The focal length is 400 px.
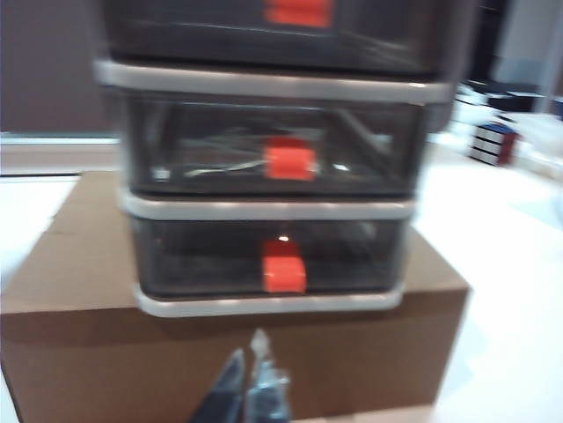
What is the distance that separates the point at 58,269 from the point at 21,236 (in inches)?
10.09

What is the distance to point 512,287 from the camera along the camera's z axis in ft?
1.278

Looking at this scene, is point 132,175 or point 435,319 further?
point 435,319

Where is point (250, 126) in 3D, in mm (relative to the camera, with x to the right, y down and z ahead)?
(-15, -34, 158)

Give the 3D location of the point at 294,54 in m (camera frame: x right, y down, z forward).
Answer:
(0.002, -0.058, 0.146)

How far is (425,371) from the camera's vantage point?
24.8 cm

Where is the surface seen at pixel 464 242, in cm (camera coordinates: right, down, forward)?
(20.4, 3.5, 46.5)

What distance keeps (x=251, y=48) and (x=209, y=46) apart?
14 millimetres

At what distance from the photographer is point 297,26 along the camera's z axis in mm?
142

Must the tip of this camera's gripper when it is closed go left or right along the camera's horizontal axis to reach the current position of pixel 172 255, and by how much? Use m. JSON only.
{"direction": "left", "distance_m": 0.042}

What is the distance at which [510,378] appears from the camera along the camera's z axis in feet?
0.943

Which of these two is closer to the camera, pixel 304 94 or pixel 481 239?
pixel 304 94

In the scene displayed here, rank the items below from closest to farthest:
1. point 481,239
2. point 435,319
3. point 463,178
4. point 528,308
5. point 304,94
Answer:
point 304,94, point 435,319, point 528,308, point 481,239, point 463,178

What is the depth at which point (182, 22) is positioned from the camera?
0.444 ft

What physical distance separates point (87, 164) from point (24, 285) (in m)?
0.465

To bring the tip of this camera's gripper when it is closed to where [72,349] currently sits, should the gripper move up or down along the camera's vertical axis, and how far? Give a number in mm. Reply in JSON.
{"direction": "down", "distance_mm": 29}

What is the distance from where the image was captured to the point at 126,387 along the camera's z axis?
0.212 meters

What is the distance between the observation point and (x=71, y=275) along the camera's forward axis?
215mm

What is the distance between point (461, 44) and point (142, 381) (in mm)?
219

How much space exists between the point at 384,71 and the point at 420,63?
0.015m

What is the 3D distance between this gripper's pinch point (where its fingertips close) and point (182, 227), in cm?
9.2

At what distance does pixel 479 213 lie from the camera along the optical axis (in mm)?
539

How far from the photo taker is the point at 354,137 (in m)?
0.167

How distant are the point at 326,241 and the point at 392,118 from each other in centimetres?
6.3

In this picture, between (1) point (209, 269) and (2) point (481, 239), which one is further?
(2) point (481, 239)

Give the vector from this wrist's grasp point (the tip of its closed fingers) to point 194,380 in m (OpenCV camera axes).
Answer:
(-0.042, 0.053, 0.123)

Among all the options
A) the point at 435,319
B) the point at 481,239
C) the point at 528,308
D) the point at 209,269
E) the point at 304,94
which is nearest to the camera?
the point at 304,94
